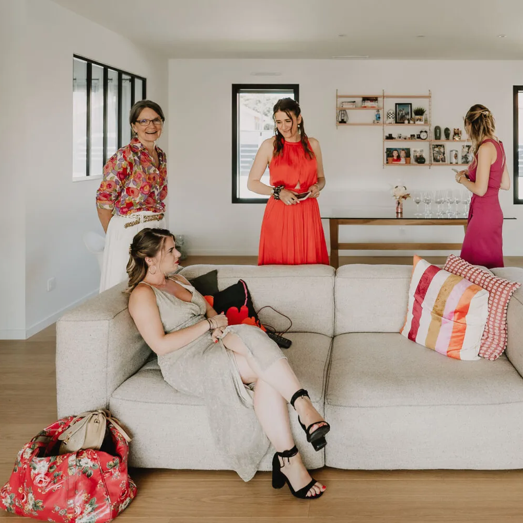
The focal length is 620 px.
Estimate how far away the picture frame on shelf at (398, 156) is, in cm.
834.4
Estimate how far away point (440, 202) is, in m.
6.379
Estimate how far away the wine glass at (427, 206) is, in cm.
635.5
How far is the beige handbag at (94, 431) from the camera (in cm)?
223.2
